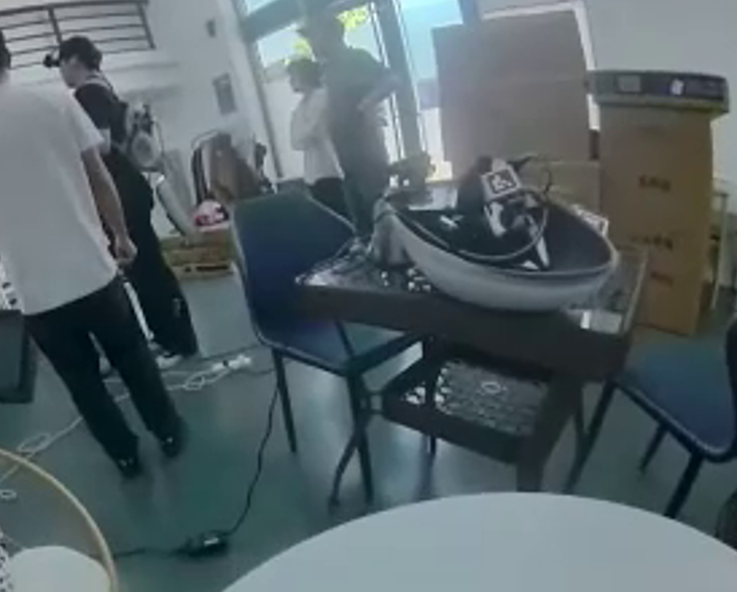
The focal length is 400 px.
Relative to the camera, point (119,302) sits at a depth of 111 cm.
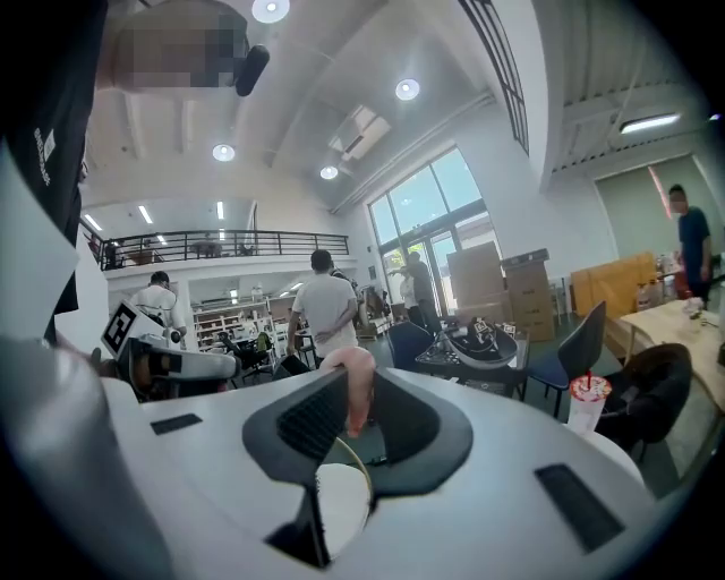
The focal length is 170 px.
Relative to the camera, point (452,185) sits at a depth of 364 cm.
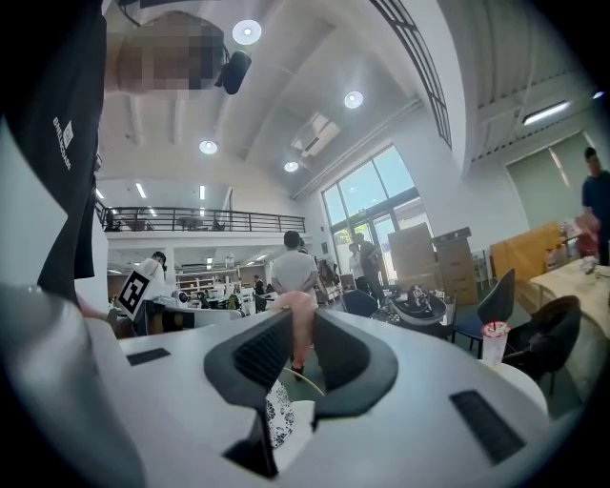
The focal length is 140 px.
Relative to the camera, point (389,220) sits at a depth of 404 cm.
